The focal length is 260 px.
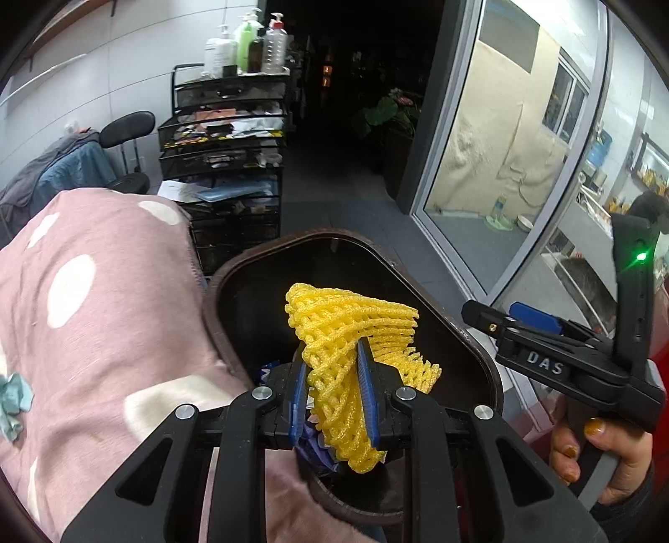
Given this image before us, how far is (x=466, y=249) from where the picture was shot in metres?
1.397

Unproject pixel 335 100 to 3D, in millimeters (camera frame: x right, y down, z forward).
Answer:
(-2, -2312, 2710)

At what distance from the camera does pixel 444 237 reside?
1381mm

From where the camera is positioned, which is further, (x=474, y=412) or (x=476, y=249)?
(x=476, y=249)

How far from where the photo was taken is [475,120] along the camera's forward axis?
3.758ft

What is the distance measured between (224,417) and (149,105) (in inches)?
53.87

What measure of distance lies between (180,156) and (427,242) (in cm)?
134.8

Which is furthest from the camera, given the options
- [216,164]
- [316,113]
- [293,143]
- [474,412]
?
[316,113]

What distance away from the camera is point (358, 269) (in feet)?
1.082

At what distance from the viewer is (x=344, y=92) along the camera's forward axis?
2.637 metres

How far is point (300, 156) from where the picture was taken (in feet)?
7.302

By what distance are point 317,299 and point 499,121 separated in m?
1.804

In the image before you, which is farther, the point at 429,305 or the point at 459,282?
the point at 459,282

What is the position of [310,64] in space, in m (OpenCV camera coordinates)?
(-0.305, -2.606, 2.285)

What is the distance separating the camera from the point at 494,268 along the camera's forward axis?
132.7 centimetres

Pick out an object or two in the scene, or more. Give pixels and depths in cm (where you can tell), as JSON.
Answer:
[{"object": "brown trash bin", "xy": [473, 347], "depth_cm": 23.1}, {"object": "crumpled teal scrap", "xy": [15, 399]}, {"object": "pink dotted cloth", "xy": [105, 326]}]

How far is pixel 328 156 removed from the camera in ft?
7.533

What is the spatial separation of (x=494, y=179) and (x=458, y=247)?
70.7 cm
